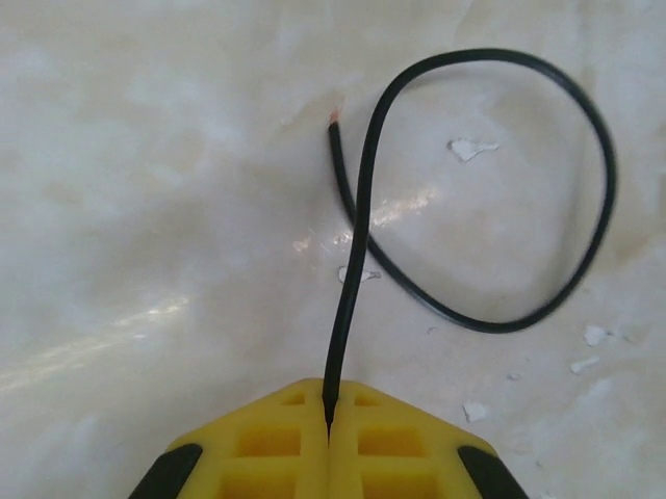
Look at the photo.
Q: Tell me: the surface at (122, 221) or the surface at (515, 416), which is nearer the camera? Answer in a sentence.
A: The nearer one is the surface at (122, 221).
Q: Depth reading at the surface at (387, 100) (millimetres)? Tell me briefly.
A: Approximately 117 mm.
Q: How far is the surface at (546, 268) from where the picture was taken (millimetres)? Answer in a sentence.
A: It's about 127 mm away.
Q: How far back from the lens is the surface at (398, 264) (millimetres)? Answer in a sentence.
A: It's 116 mm away.
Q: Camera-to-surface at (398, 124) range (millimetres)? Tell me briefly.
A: Looks like 118 mm.
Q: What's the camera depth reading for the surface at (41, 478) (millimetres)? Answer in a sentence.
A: It's 95 mm away.
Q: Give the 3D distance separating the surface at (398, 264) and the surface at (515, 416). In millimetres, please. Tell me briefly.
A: Straight line: 59 mm.
